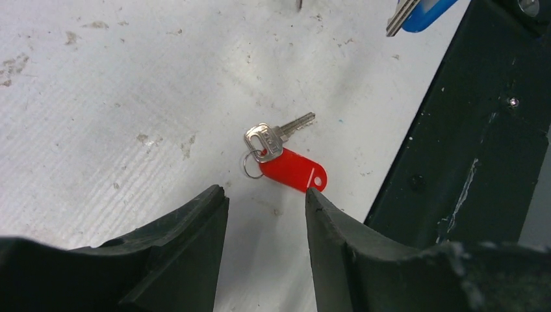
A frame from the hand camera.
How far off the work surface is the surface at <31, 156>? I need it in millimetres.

0 mm

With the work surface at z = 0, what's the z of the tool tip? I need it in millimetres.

29 mm

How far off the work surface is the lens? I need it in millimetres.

175 mm

